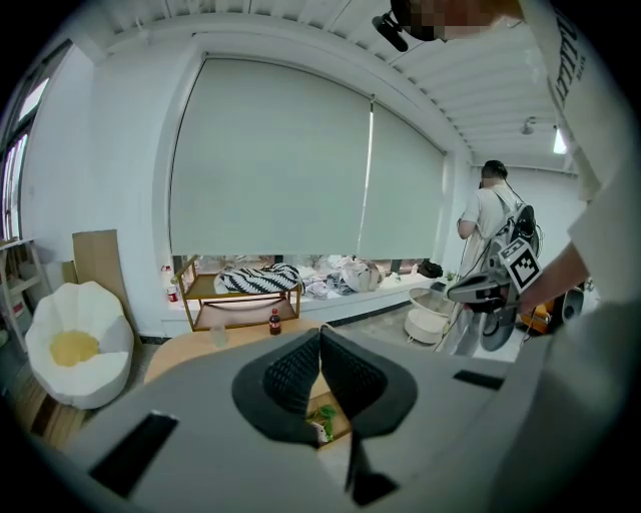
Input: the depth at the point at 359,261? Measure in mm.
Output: I'd estimate 1581 mm.
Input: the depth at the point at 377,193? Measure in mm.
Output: I'd estimate 1509 mm.
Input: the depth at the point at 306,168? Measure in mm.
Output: I'd estimate 1164 mm.
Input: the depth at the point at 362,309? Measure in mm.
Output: I'd estimate 1625 mm.
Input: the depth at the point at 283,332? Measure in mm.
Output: I'd estimate 808 mm.
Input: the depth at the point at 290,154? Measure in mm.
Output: I'd estimate 1081 mm.
